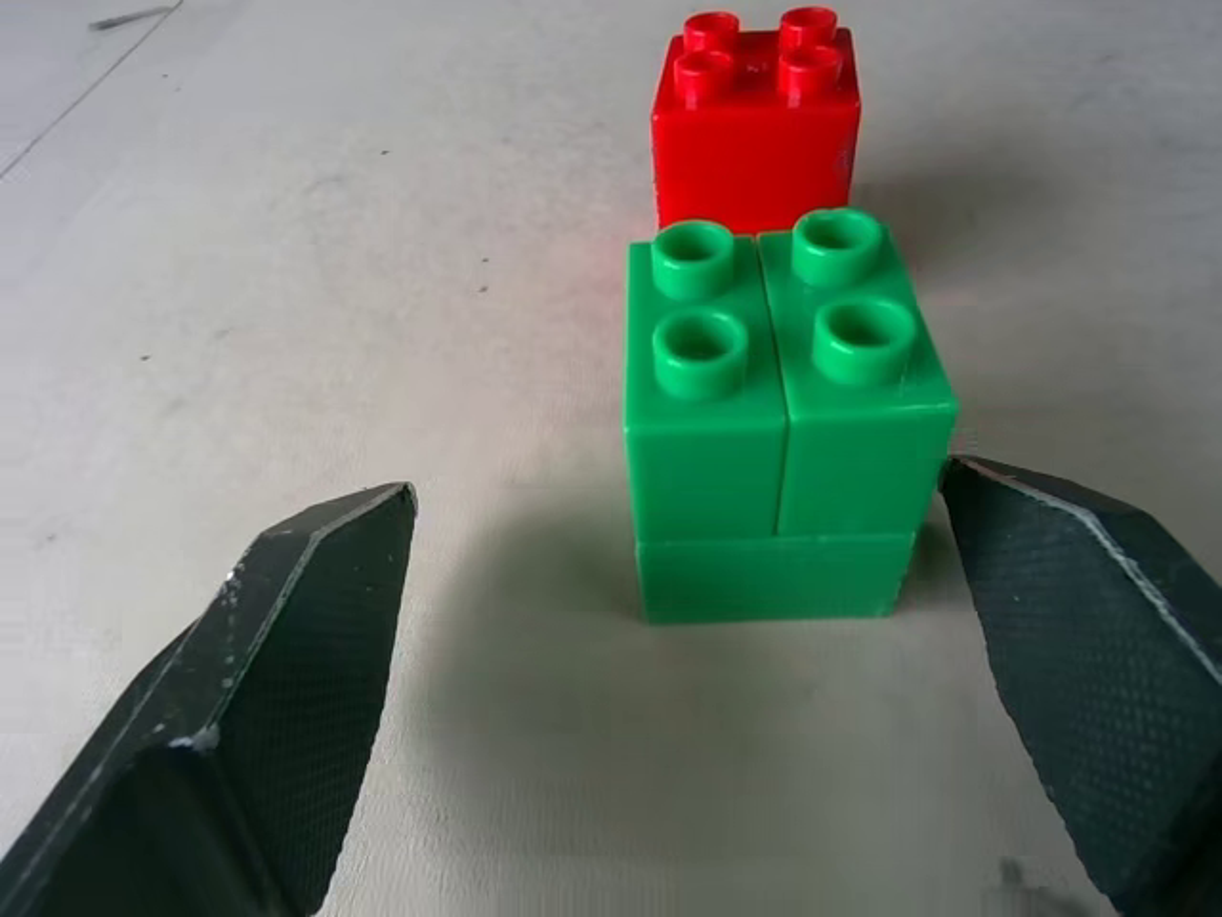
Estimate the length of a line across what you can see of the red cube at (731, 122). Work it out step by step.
Actual size ~ 3.2 cm
Edges: (651, 126), (859, 117)
Size in pixels = sqrt((859 - 651)**2 + (126 - 117)**2) = 208 px
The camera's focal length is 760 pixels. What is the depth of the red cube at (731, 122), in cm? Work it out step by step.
Distance = focal length * actual size / size in pixels = 760 * 3.2 / 208 = 11.7 cm
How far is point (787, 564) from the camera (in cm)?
9.1
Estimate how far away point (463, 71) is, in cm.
22.3
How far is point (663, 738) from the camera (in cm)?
9.2
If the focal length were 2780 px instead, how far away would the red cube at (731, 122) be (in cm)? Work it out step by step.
Distance = focal length * actual size / size in pixels = 2780 * 3.2 / 208 = 42.8 cm
